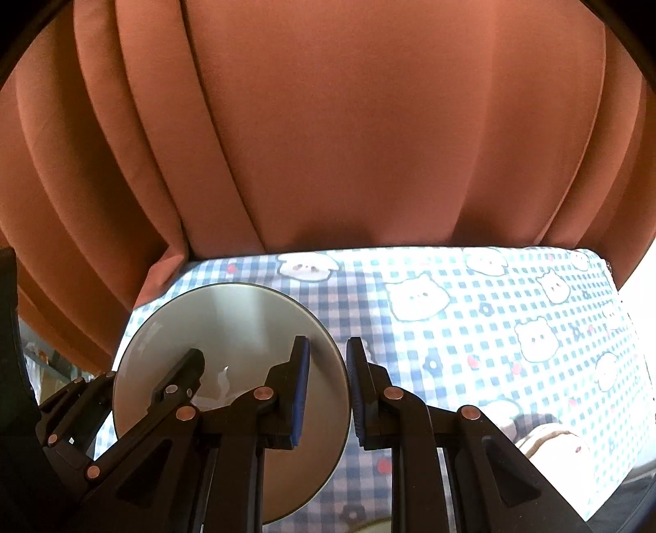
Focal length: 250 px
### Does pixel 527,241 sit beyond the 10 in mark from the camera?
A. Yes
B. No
A. Yes

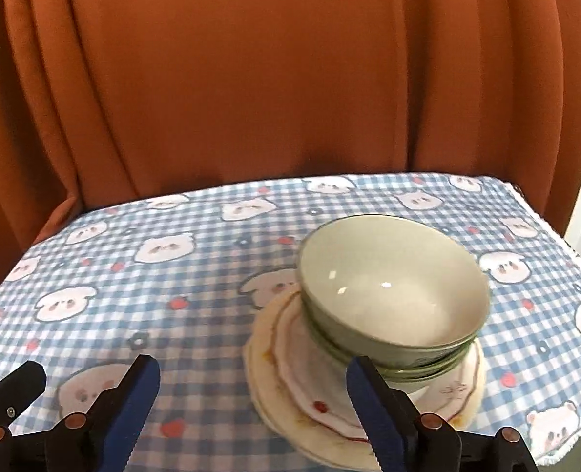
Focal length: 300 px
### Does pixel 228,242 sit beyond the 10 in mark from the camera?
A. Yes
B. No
A. Yes

